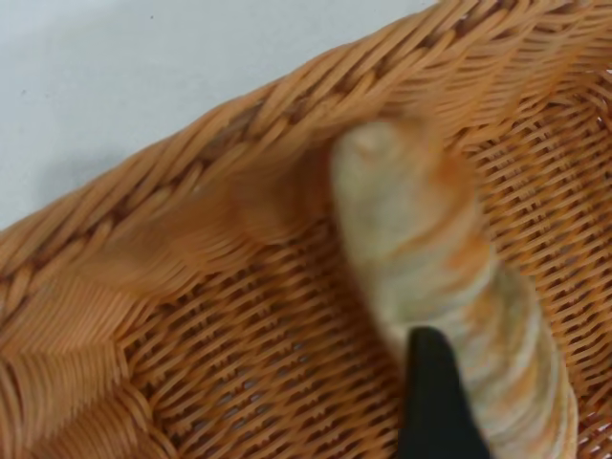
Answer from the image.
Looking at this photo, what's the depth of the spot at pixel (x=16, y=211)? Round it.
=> The camera is 18cm from the spot at pixel (x=16, y=211).
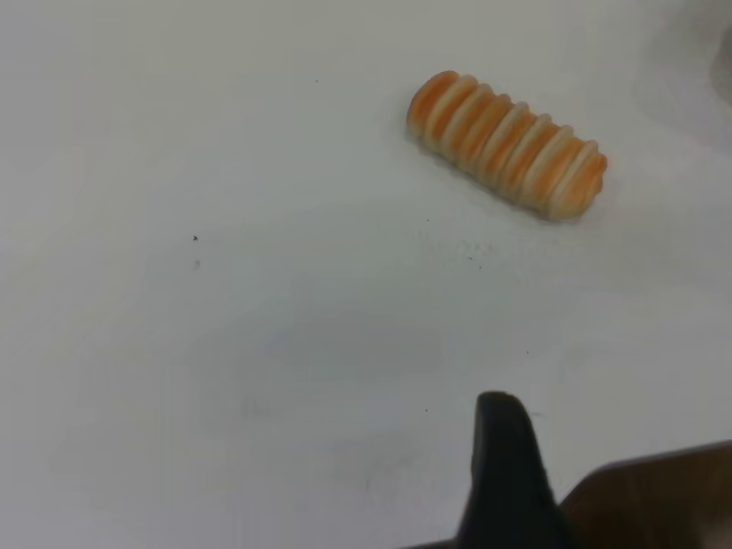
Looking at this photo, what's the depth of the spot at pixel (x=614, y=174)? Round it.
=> The camera is 48cm from the spot at pixel (x=614, y=174).
